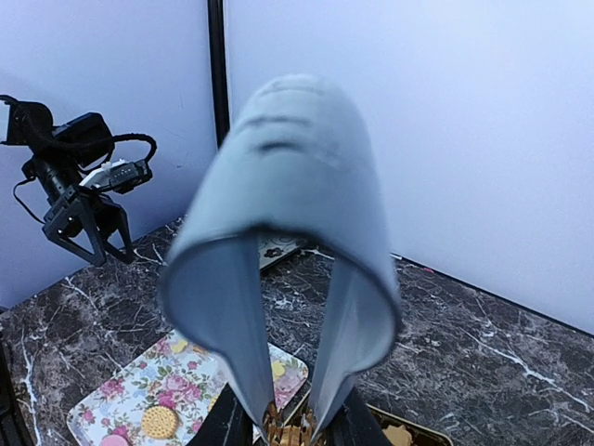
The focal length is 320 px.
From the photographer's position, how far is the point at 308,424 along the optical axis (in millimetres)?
65

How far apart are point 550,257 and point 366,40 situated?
528 mm

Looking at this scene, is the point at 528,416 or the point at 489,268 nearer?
the point at 528,416

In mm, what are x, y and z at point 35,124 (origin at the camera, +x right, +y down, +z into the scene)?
(-317, -124, 299)

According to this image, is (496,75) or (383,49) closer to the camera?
(496,75)

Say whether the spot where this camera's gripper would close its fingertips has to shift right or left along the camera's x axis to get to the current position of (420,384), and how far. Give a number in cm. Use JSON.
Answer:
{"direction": "right", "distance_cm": 18.5}

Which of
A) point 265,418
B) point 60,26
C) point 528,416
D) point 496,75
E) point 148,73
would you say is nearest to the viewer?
point 265,418

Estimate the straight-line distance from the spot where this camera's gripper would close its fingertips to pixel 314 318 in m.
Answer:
0.424

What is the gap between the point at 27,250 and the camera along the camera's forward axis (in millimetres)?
528

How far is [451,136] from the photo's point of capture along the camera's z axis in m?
0.495

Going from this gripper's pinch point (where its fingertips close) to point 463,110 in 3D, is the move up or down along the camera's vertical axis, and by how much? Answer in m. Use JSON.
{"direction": "up", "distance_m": 0.245}

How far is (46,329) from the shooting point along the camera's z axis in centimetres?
44.6

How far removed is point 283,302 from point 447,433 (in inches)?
13.24

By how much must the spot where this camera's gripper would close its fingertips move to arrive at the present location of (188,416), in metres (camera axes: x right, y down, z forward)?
(-0.128, 0.194, 0.249)

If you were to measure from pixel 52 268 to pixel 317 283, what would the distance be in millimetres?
594

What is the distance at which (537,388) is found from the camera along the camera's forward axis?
334 millimetres

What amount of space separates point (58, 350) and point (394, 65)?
76.9cm

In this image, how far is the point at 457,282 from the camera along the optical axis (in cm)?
56.4

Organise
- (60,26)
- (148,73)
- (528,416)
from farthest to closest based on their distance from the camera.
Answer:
(148,73)
(60,26)
(528,416)

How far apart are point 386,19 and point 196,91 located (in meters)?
0.506

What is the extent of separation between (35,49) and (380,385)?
83.1 cm

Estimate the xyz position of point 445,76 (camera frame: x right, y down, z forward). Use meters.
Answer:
(0.267, -0.250, 0.456)

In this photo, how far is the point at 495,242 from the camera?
0.511m

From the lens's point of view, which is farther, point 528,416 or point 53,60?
point 53,60

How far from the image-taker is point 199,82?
75.5 centimetres

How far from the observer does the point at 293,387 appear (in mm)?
81

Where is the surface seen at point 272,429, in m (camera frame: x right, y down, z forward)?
(-0.004, 0.047, 0.063)
